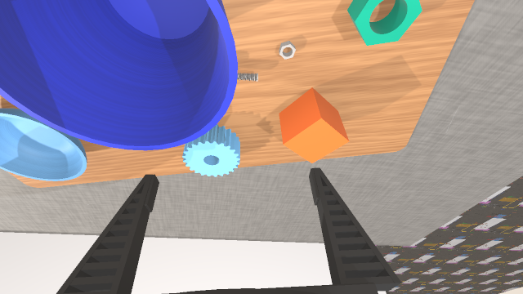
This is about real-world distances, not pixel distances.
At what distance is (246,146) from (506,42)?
0.687 ft

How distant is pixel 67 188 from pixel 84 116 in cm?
22.7

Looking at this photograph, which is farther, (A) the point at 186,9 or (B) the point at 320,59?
(B) the point at 320,59

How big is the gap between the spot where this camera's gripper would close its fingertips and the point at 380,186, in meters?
0.242

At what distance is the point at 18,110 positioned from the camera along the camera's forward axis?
0.606ft

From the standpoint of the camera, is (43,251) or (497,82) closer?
(497,82)

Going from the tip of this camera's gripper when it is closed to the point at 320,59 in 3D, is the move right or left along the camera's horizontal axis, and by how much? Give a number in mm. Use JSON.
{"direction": "right", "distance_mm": 55}

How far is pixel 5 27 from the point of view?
9.5 centimetres

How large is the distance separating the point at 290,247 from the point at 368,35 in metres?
0.498

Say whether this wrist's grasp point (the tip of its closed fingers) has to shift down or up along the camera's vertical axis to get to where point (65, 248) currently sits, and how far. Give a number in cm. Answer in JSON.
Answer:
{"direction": "down", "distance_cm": 17.3}

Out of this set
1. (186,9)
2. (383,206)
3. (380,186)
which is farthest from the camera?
(383,206)

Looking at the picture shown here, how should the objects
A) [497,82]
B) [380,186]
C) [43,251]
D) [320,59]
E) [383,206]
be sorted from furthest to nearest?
1. [43,251]
2. [383,206]
3. [380,186]
4. [497,82]
5. [320,59]

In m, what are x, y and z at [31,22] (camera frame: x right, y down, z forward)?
(-0.093, -0.050, 0.104)

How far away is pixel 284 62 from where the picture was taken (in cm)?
18.3

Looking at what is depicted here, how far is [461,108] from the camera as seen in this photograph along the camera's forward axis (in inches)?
8.88

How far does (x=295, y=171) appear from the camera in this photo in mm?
284

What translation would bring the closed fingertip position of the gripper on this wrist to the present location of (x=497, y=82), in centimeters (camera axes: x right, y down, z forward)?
(20.1, -6.6, 7.3)

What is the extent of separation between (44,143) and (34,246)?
377 mm

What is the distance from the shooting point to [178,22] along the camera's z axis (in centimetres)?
15.6

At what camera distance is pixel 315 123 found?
0.180 metres

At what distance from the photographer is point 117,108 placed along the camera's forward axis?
0.421 feet

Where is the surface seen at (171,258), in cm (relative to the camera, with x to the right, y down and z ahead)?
(-17.3, 21.7, 50.0)

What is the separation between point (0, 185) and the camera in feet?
0.915

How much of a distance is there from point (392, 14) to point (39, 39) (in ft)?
0.601

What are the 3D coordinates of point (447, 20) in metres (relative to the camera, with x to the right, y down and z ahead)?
(0.120, -0.081, 0.166)

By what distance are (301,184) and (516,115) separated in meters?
0.209

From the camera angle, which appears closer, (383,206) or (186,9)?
(186,9)
